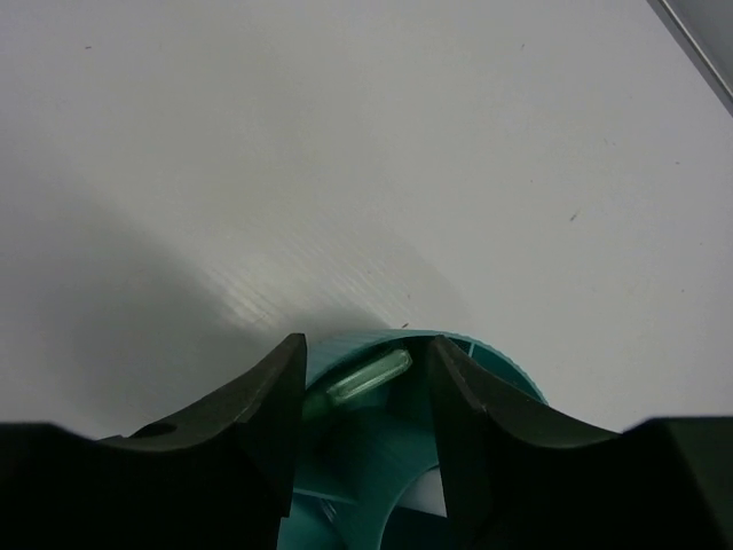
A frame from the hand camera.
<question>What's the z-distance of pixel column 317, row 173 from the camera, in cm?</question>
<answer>About 27.2 cm</answer>
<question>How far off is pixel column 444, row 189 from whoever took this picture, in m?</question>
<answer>About 0.303 m</answer>
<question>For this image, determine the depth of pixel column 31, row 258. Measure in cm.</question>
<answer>About 21.6 cm</answer>
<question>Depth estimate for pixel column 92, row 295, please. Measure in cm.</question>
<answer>About 22.4 cm</answer>
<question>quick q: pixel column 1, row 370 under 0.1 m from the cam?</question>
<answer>No</answer>
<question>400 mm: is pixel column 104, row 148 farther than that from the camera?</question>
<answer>No</answer>
